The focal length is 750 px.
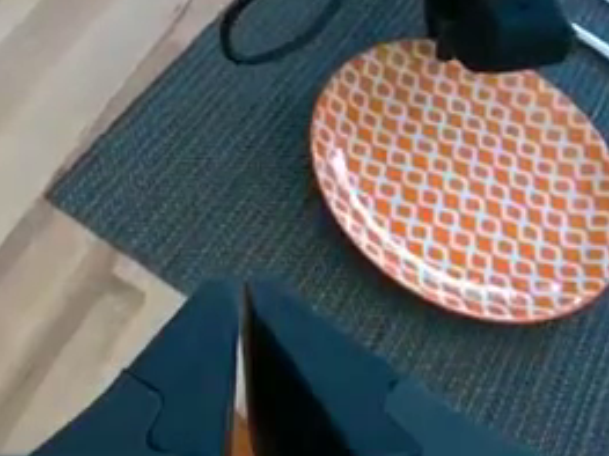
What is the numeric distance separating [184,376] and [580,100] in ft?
1.919

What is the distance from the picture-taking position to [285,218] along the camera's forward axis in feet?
1.552

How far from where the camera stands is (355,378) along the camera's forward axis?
0.247 feet

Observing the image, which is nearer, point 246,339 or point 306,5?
point 246,339

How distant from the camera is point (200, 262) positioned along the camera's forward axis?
1.447 feet

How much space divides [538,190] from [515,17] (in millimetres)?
137

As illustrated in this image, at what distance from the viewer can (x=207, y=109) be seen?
49.5 centimetres

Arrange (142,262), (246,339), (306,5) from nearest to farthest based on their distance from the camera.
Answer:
(246,339)
(142,262)
(306,5)

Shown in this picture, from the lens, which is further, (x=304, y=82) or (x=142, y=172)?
(x=304, y=82)

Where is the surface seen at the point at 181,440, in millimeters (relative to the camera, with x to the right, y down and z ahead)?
(-10, 17, 61)

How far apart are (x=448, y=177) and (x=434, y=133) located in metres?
0.034

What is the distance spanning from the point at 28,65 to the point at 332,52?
0.218 metres

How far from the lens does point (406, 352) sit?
0.454m

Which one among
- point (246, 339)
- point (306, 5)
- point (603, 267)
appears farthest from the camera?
point (306, 5)

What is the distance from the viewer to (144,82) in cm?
49.1

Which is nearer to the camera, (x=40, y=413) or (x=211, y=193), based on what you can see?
(x=40, y=413)

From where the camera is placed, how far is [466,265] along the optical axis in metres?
0.487

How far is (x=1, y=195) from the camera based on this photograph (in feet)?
1.385

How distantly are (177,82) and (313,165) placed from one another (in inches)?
4.35

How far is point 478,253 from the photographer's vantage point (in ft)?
1.617

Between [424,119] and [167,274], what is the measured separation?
0.215 metres

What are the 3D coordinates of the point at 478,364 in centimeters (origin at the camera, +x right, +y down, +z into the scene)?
(9.8, 7.9, 46.6)

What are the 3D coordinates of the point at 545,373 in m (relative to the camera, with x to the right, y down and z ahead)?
(0.138, 0.085, 0.477)
